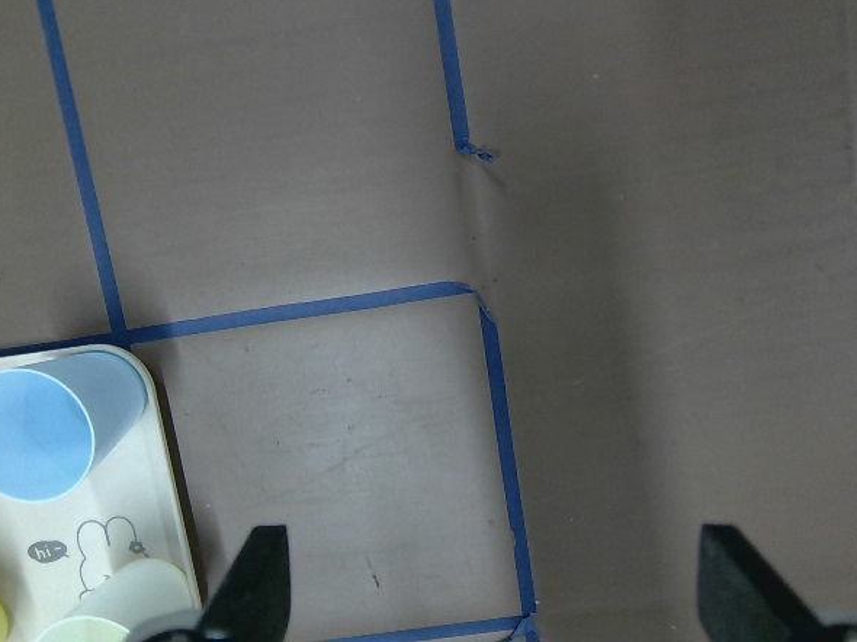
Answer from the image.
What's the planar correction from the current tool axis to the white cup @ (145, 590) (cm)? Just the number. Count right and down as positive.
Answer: (-20.6, 15.9)
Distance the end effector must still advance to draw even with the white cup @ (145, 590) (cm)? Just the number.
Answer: 24.9
